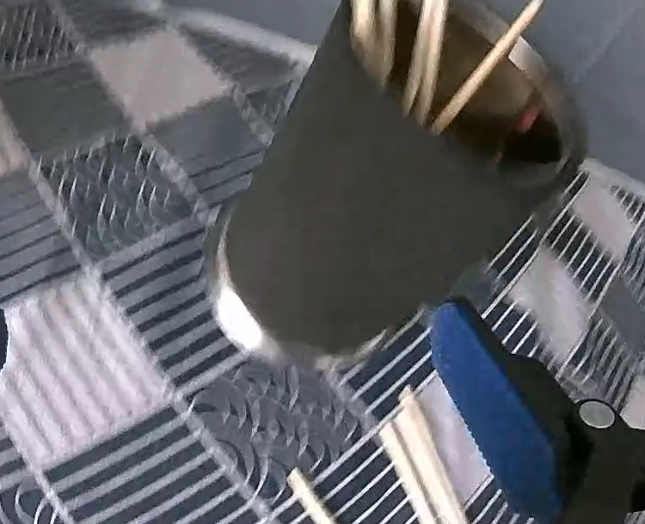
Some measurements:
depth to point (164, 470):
227 mm.
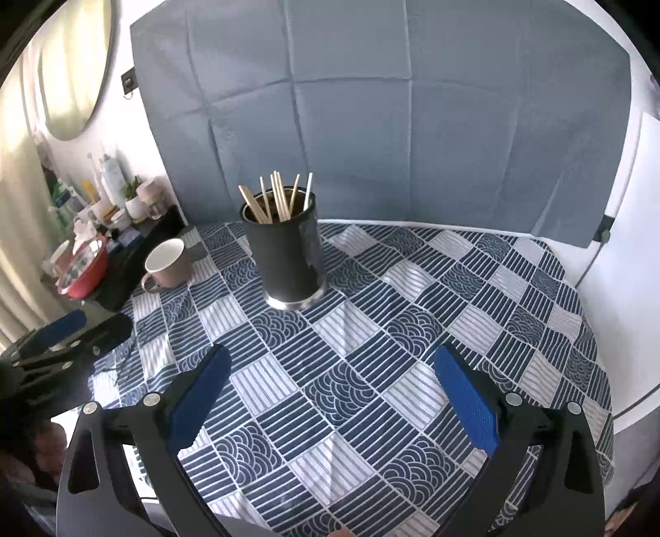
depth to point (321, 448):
260 mm.
